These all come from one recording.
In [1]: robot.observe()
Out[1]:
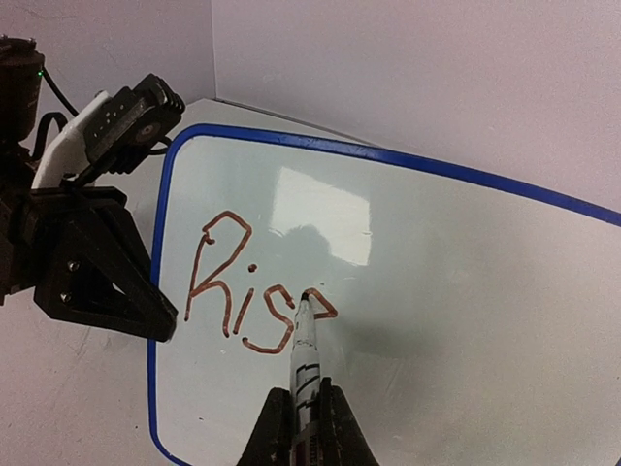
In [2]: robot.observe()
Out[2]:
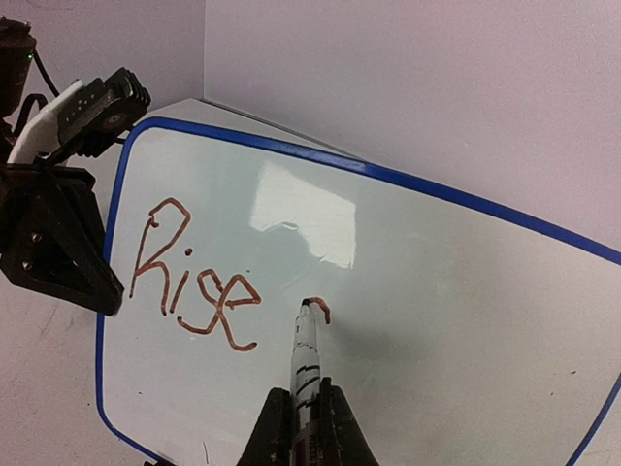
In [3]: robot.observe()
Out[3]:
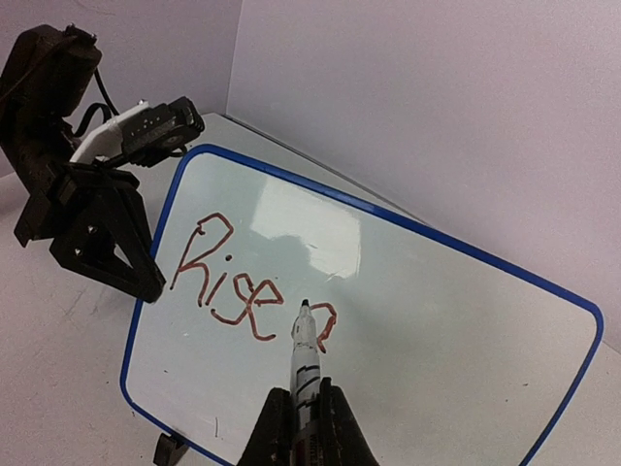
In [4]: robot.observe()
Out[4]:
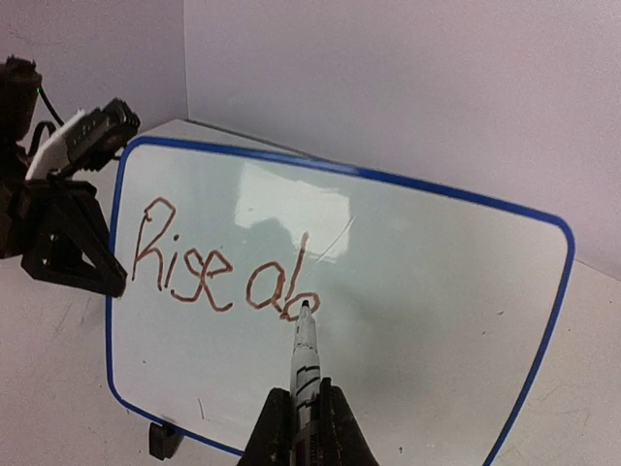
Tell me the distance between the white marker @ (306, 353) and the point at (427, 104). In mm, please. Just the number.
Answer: 529
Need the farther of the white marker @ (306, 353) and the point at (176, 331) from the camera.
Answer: point at (176, 331)
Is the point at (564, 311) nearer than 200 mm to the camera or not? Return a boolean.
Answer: False
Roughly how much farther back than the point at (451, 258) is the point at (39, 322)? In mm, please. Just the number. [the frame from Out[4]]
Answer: 120
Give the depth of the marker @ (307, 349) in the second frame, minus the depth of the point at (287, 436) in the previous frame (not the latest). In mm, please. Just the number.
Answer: 40
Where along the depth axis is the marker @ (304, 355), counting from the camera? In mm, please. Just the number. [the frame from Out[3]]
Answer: 107
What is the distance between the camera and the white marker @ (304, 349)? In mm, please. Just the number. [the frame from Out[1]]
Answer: 109
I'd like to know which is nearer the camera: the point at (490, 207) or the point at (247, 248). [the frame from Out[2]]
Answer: point at (490, 207)
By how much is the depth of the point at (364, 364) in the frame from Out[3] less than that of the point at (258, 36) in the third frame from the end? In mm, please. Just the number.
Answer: 431
